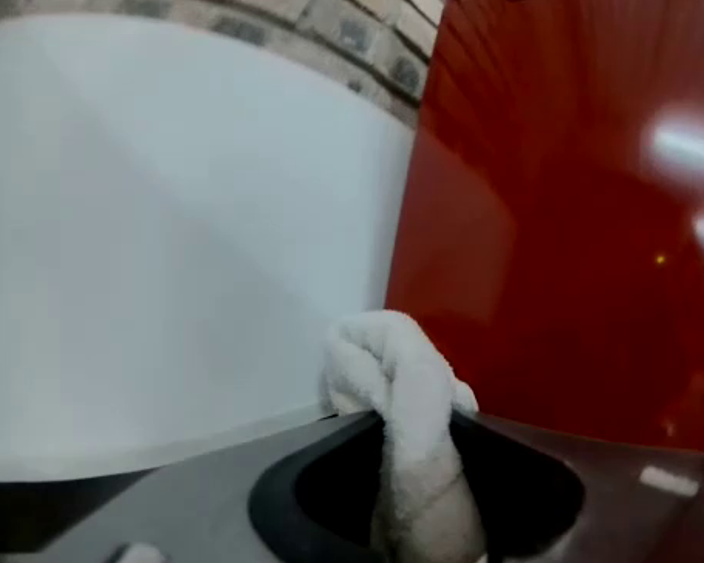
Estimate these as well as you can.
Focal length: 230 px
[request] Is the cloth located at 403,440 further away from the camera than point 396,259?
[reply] No.
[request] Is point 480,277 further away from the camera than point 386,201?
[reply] No.
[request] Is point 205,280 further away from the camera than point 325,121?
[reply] No.
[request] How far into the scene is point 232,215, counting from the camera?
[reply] The camera is 5.6 inches from point 232,215.
